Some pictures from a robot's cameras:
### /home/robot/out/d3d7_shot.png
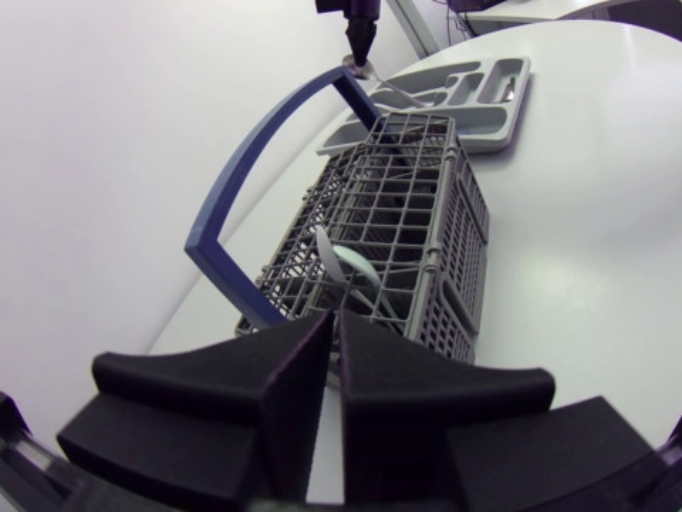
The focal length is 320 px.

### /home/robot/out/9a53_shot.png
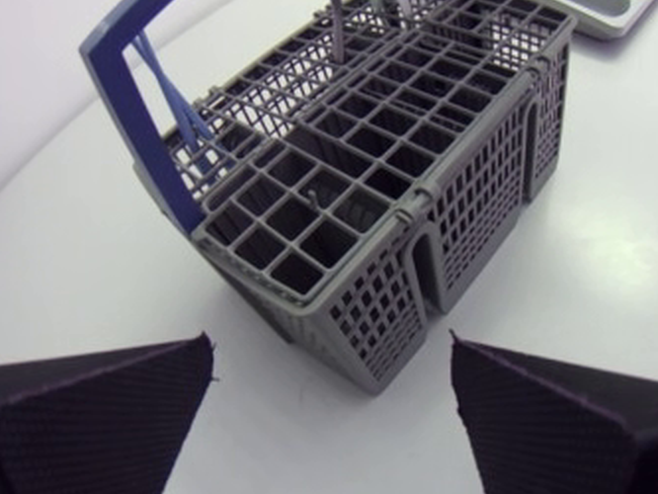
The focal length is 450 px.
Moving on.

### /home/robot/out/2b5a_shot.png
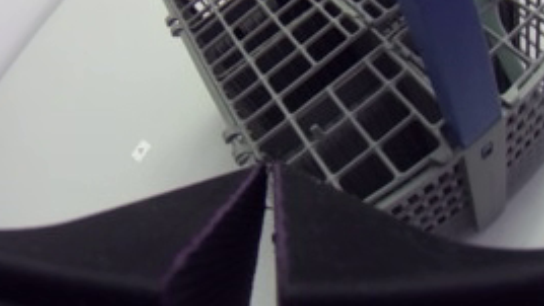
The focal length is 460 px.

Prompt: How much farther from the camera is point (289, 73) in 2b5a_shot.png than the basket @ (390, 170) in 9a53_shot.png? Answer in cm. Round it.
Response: 3

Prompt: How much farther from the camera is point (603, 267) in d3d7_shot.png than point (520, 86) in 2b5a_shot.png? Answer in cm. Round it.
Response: 6

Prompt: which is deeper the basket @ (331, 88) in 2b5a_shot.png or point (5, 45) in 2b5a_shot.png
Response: point (5, 45) in 2b5a_shot.png

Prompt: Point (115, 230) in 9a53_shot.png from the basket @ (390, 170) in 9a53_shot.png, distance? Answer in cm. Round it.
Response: 31

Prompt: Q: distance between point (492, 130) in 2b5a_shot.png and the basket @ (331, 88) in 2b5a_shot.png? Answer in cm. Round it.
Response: 7

